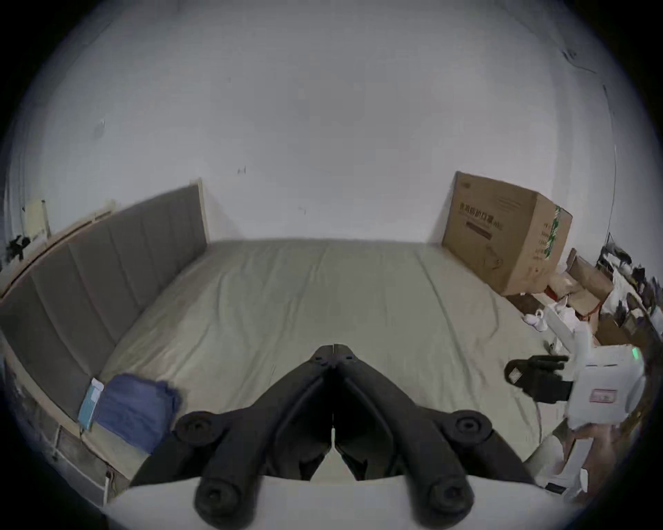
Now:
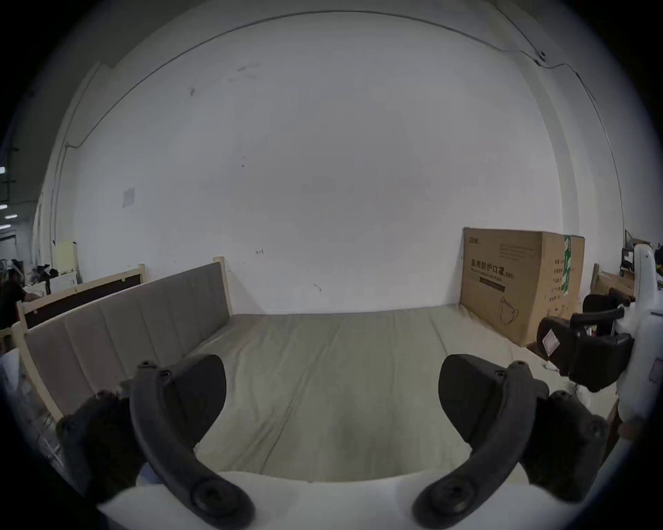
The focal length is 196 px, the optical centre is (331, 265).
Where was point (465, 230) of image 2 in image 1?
[458, 173]
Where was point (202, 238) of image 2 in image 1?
[178, 161]
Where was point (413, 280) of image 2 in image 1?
[400, 212]
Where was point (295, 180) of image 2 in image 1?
[287, 97]
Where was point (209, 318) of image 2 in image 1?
[186, 246]
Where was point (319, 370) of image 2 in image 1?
[309, 294]
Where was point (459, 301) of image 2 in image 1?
[442, 241]
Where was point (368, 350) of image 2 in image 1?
[357, 275]
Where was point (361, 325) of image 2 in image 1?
[347, 251]
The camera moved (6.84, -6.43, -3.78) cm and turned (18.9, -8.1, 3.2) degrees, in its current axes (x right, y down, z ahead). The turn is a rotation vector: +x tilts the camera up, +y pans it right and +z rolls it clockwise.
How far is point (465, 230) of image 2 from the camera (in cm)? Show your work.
In image 1: (458, 173)
Lens distortion: too large to triangulate
Depth ≈ 104.1 cm
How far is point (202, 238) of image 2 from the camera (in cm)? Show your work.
In image 1: (178, 161)
Lens distortion: too large to triangulate
Depth ≈ 110.7 cm
